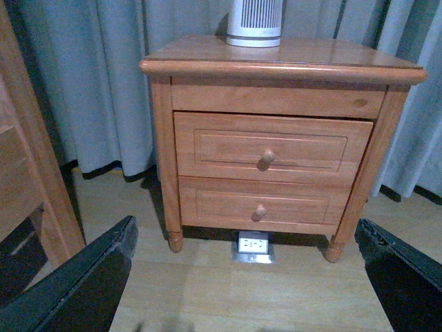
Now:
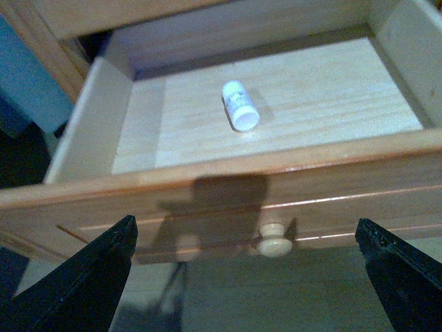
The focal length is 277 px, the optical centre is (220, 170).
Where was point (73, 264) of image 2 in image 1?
on the gripper
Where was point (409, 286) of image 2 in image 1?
on the gripper
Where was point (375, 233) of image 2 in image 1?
on the gripper
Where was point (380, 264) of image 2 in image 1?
on the gripper
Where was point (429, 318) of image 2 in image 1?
on the gripper
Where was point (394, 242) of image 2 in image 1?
on the gripper
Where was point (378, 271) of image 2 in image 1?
on the gripper
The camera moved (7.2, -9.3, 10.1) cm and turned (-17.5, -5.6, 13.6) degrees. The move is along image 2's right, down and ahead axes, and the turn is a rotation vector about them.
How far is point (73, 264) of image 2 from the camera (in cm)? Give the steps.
Same point in image 1: it moves with the camera, so can't triangulate
Depth by eye ≈ 7.3 cm
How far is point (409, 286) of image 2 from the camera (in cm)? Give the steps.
Same point in image 1: it moves with the camera, so can't triangulate
Depth by eye ≈ 7.7 cm
